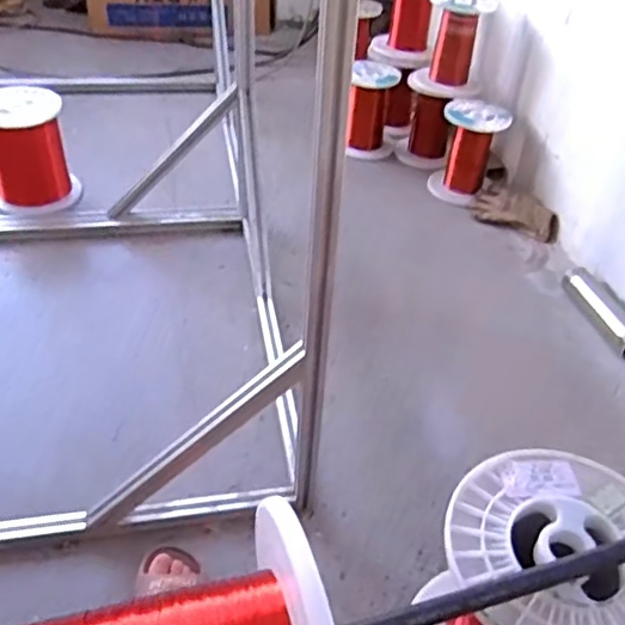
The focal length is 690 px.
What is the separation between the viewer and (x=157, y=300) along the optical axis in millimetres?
1482

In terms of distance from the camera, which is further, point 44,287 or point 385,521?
point 44,287

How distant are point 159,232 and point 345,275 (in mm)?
467

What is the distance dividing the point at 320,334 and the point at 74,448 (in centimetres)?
54.4

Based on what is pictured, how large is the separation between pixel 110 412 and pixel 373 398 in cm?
46.5

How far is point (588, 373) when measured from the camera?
4.336ft

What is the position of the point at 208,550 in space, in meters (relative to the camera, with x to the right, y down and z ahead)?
(-0.151, 0.348, 1.006)

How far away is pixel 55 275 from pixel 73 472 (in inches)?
21.71

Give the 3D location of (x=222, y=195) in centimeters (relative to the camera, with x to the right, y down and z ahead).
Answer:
(-22.2, -29.0, 172.6)

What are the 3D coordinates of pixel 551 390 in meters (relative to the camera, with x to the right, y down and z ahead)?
(0.449, 0.146, 1.277)

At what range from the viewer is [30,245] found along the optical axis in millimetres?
1581

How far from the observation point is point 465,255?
62.67 inches

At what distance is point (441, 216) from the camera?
1.69 meters

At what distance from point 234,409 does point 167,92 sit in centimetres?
132.1

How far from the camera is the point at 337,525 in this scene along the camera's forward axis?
1.06 metres

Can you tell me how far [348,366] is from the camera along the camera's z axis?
4.244ft

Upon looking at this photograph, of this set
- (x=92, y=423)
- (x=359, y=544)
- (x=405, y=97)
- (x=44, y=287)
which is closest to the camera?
(x=359, y=544)

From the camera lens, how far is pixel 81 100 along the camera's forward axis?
1.93 meters

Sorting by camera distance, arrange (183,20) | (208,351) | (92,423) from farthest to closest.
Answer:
(183,20) → (208,351) → (92,423)

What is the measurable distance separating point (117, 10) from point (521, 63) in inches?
58.81

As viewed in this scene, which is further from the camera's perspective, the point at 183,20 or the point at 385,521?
the point at 183,20

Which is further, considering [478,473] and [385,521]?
[385,521]

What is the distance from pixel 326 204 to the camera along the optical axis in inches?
28.97
